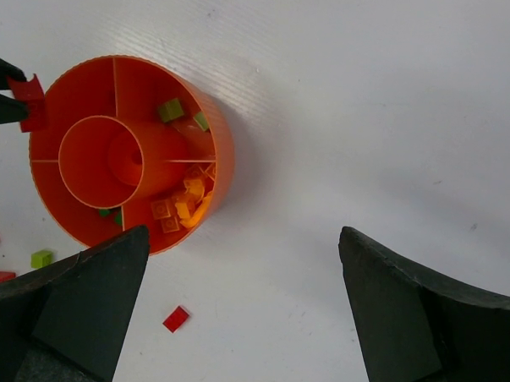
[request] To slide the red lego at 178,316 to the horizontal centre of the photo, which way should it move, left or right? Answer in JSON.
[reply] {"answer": "right"}
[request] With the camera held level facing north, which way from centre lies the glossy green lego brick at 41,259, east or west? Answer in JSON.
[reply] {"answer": "west"}
